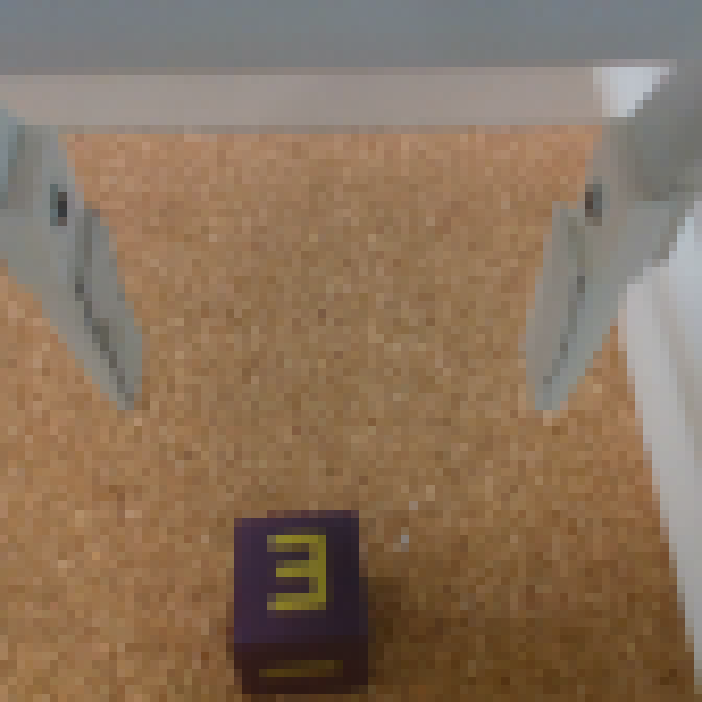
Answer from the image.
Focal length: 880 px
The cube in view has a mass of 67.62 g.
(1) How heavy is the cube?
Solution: 67.62 g
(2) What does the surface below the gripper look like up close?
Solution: Speckled brown, like cork
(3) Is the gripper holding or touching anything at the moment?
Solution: No, its jaws are open and empty.
(4) What's the depth of the purple block @ (296,597) in this frame? Measure in mm.
Solution: 223 mm
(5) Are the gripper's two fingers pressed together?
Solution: No, they're wide apart
